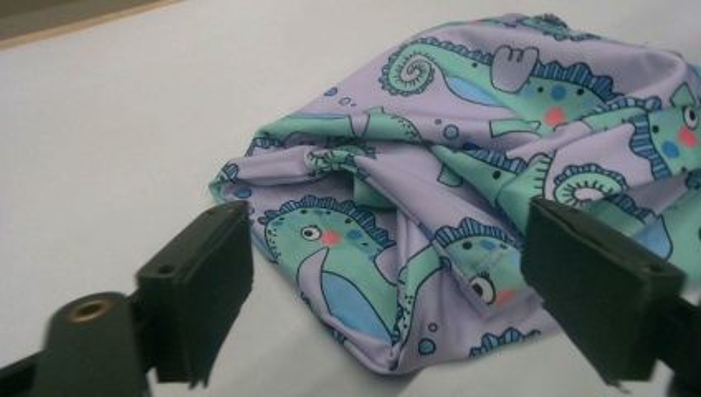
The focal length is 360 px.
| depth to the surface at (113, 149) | 8 inches |
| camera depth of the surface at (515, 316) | 5 inches |
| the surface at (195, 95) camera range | 10 inches |
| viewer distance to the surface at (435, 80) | 7 inches |
